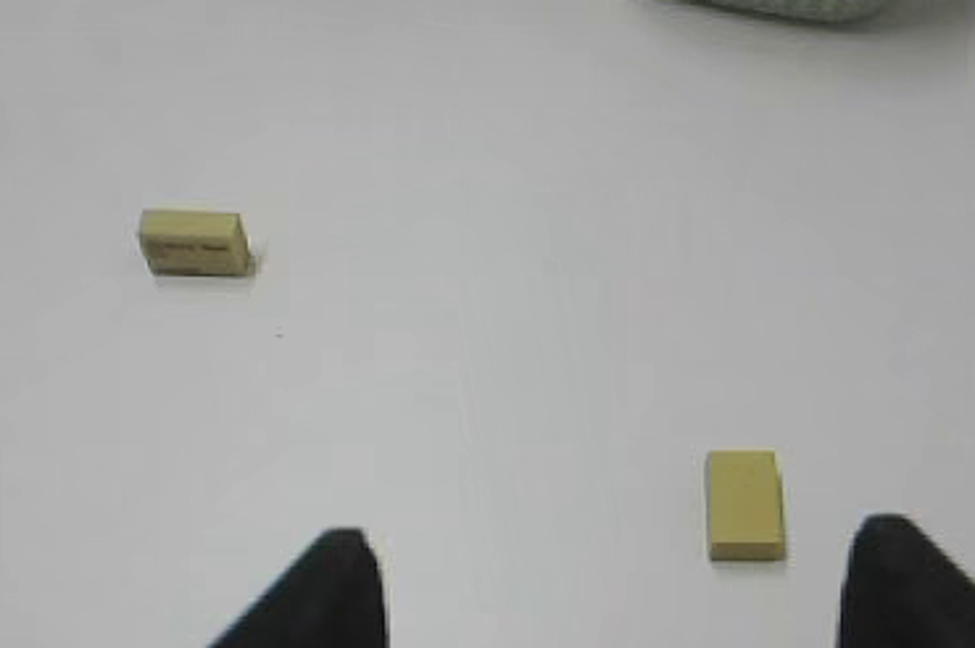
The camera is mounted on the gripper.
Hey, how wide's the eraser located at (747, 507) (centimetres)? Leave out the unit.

2.1

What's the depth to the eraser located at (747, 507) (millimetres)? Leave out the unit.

374

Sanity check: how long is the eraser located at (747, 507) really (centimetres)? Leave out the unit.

3.3

